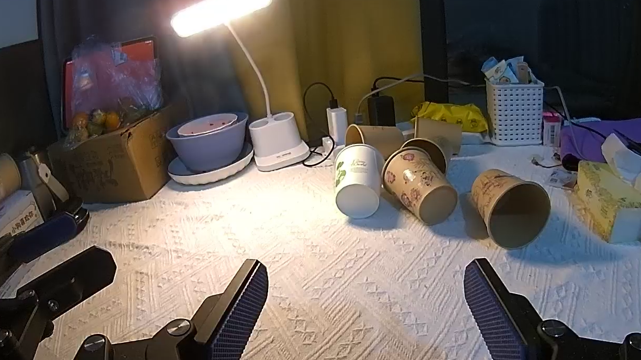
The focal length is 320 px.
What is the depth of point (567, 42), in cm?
66.3
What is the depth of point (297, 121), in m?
0.620
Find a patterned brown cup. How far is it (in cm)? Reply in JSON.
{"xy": [420, 187], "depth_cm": 35.3}
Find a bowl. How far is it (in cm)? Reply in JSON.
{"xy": [208, 143], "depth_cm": 50.8}
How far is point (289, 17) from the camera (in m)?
0.515
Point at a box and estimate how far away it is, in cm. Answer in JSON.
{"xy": [119, 164], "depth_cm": 43.8}
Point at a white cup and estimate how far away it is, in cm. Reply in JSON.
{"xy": [356, 180], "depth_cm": 38.3}
